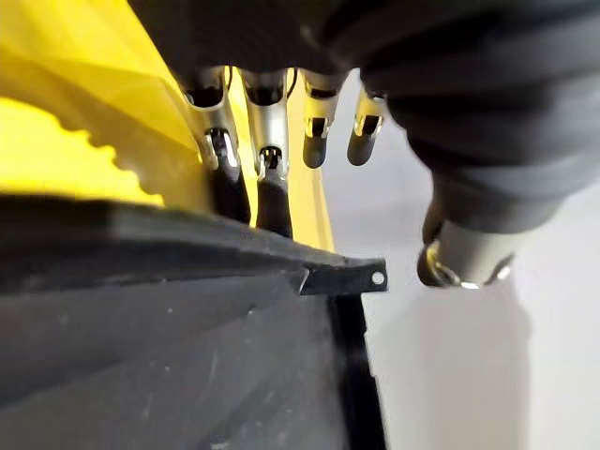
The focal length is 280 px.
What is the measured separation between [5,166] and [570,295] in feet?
2.544

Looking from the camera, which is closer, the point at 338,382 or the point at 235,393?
the point at 235,393

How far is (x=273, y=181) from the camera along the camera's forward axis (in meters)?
0.135

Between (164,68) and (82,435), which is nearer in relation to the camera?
(82,435)

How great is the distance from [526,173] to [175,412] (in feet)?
0.356

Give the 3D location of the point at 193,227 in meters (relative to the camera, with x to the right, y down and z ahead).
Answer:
(-0.026, -0.001, 0.063)

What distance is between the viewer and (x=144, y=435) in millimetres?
85

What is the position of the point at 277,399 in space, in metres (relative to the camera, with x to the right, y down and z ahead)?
(-0.013, 0.070, 0.118)

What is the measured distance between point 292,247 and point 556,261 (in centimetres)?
67.0

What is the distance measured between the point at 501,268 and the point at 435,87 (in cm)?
7.6

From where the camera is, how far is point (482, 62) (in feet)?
0.169

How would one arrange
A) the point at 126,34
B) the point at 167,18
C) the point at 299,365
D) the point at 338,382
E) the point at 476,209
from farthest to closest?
the point at 338,382 → the point at 299,365 → the point at 126,34 → the point at 476,209 → the point at 167,18

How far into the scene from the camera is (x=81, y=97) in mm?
94

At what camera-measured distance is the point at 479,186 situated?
74 mm

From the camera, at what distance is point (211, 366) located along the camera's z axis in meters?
0.085

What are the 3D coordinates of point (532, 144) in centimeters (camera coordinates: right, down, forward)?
(4.8, -1.9, 6.0)

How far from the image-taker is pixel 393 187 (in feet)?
1.924

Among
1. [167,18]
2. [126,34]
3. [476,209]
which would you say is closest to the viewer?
[167,18]

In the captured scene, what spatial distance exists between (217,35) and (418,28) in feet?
0.144

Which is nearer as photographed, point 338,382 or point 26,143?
point 26,143

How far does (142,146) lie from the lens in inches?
4.30

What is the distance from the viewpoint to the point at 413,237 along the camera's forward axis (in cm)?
58.6
